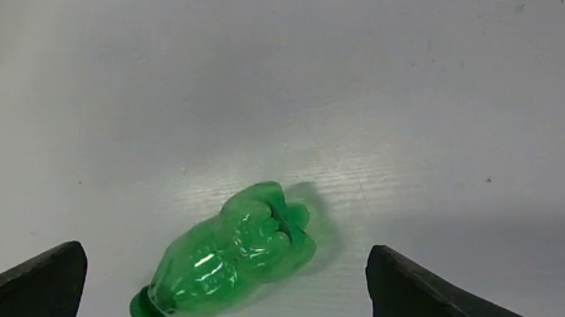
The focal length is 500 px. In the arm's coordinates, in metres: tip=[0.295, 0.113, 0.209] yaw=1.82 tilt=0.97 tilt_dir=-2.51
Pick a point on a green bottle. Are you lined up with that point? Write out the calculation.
Green bottle: at (254, 243)
Where the gripper would land if it went straight down: (376, 224)
Error right in the picture ≈ -0.059 m
Error up in the picture ≈ -0.010 m
Picture right, in the arm's axes = (cos(yaw), sin(yaw)) = (cos(1.82), sin(1.82)) = (-0.247, 0.969)
Picture up, in the arm's axes = (-sin(yaw), cos(yaw)) = (-0.969, -0.247)
Move = error right · picture right + error up · picture up = -0.059 · (-0.247, 0.969) + (-0.010) · (-0.969, -0.247) = (0.024, -0.055) m
New position = tip + move = (0.295, 0.113) + (0.024, -0.055) = (0.319, 0.058) m
Length of the move = √(0.024² + (-0.055)²) = 0.060 m
Lined up (within 0.02 m)? 0.060 ≥ 0.02, so no
